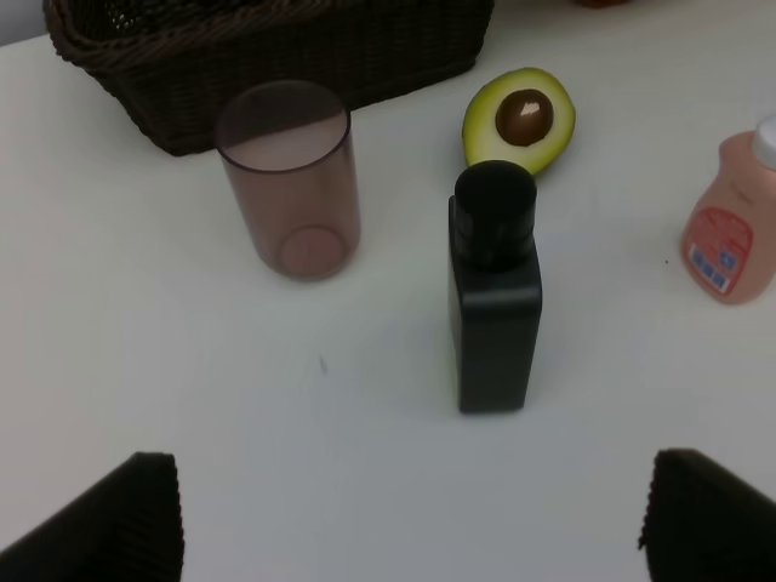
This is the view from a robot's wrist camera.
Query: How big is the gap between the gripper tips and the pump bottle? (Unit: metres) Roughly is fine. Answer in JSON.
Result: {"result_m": 0.18}
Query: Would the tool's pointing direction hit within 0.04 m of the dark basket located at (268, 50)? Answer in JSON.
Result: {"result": false}
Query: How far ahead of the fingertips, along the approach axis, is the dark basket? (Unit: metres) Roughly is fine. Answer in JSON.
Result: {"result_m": 0.37}
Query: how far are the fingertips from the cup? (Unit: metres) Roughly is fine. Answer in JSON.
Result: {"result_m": 0.24}
